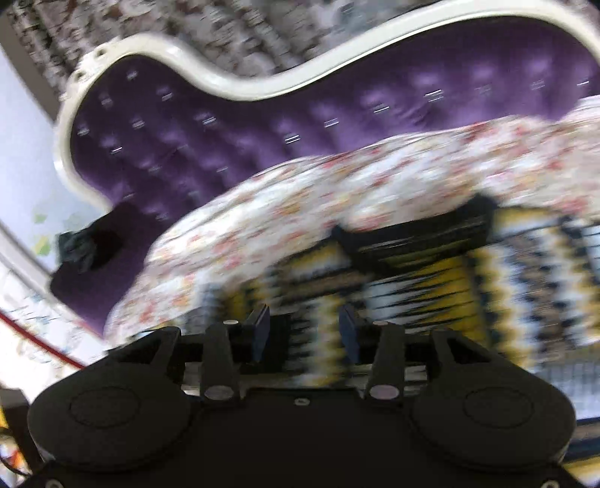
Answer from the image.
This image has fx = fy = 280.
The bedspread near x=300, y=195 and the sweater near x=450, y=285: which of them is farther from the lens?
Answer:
bedspread
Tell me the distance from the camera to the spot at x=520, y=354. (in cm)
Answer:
14.8
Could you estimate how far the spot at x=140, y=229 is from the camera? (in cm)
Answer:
62.4
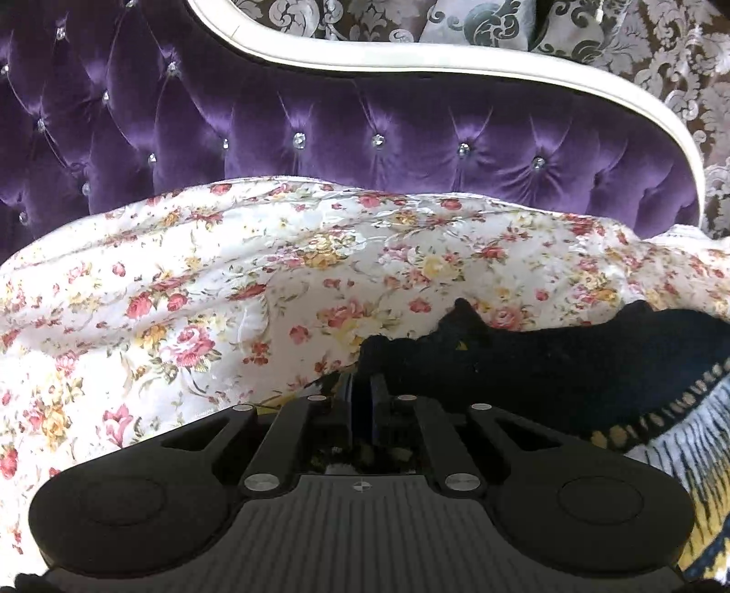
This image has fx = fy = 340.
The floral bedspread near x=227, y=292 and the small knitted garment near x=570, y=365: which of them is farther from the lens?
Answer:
floral bedspread
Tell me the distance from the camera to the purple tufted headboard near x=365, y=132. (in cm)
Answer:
34.4
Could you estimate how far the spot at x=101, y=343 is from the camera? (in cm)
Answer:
17.3
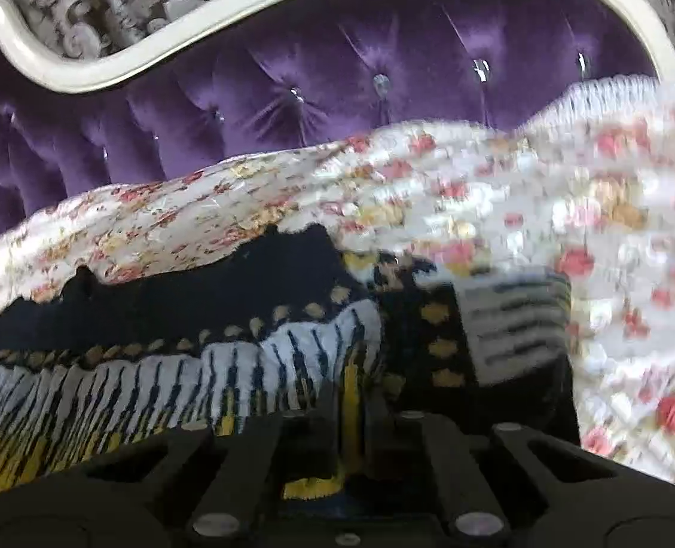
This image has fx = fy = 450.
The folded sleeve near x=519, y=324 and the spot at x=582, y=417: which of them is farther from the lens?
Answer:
folded sleeve near x=519, y=324
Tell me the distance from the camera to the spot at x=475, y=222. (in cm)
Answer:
25.9
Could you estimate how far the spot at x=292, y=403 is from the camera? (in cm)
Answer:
16.7
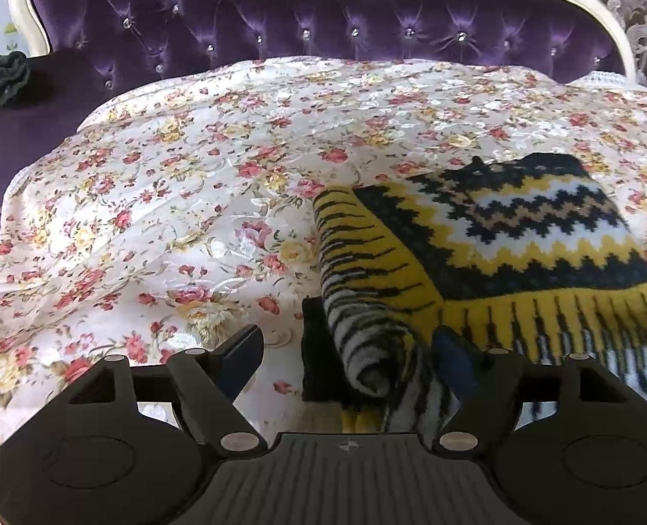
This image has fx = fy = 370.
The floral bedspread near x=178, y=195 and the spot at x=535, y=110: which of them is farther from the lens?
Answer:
spot at x=535, y=110
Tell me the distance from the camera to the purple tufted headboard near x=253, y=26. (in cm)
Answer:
56.7
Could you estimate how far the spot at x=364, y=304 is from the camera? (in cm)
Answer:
16.3
